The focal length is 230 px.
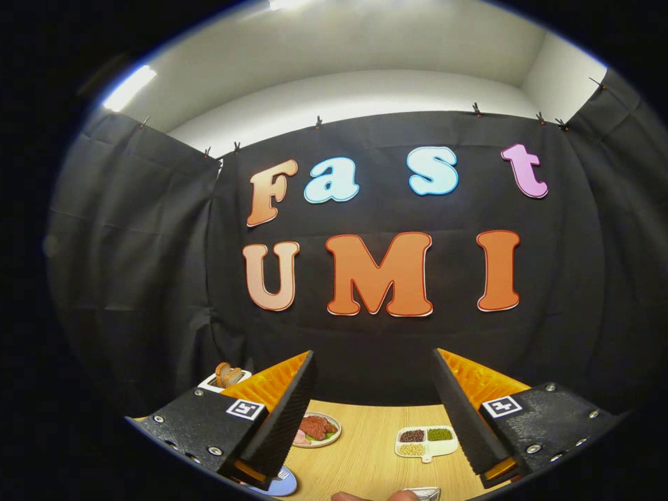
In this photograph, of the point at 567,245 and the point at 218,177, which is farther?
the point at 218,177

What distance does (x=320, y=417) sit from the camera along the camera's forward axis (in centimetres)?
49.7

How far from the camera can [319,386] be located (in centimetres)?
74.1

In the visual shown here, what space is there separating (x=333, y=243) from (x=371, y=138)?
1.773ft

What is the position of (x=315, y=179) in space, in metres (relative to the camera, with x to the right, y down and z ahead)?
(-0.085, -0.333, 0.904)

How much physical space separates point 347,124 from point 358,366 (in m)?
1.159

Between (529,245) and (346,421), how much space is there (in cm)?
89.9

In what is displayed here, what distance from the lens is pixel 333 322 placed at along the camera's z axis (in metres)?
0.770

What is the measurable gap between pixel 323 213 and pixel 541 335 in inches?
38.42

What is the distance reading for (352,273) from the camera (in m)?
0.768

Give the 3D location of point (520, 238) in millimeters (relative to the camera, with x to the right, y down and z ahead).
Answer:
(625, -57, 582)

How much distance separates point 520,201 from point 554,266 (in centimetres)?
30.5

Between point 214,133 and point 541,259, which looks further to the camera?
point 214,133

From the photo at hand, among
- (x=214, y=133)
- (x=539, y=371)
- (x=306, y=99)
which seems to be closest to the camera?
(x=539, y=371)

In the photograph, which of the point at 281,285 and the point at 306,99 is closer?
the point at 281,285

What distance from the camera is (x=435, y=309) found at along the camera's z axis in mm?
649

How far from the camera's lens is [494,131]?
0.665 metres

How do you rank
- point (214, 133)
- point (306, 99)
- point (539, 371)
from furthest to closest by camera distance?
point (214, 133)
point (306, 99)
point (539, 371)

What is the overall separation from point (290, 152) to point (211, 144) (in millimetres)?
812

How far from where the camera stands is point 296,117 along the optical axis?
3.493 ft

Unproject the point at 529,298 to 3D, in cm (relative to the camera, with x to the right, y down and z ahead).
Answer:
(64.2, 18.4, 53.7)

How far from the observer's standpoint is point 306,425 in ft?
1.473

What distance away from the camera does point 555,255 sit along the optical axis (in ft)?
1.700
